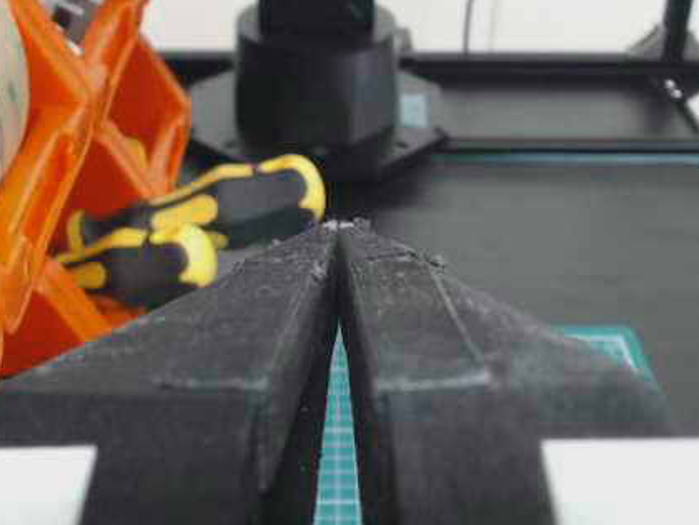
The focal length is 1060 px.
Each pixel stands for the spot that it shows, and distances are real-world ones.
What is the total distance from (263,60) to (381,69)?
0.282ft

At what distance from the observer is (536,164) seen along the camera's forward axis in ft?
2.616

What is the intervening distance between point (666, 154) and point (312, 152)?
27.2cm

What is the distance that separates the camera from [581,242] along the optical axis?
0.711 metres

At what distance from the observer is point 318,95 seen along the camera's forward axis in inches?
29.63

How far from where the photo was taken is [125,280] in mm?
372

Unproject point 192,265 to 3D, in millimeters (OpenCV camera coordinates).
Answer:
(-55, 1, 370)

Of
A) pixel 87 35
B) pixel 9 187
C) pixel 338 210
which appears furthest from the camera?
pixel 338 210

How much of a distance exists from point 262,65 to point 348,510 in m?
0.361

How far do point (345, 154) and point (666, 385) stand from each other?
29.0cm

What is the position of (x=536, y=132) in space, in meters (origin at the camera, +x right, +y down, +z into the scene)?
(0.151, -0.104, 0.847)

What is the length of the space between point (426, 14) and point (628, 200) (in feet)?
3.804

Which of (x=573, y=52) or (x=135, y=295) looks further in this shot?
(x=573, y=52)

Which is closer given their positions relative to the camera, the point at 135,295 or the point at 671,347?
the point at 135,295

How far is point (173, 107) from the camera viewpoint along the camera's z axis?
51.8cm

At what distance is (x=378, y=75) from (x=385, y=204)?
0.097 m

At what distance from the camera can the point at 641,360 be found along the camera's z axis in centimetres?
60.9

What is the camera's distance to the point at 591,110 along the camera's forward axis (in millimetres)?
882

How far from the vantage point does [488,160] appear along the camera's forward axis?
798 millimetres

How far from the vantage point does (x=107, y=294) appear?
14.83 inches

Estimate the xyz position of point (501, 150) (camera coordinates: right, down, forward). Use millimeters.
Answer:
(116, -85, 801)

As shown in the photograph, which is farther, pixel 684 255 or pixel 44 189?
pixel 684 255

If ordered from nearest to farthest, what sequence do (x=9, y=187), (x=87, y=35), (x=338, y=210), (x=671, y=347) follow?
1. (x=9, y=187)
2. (x=87, y=35)
3. (x=671, y=347)
4. (x=338, y=210)
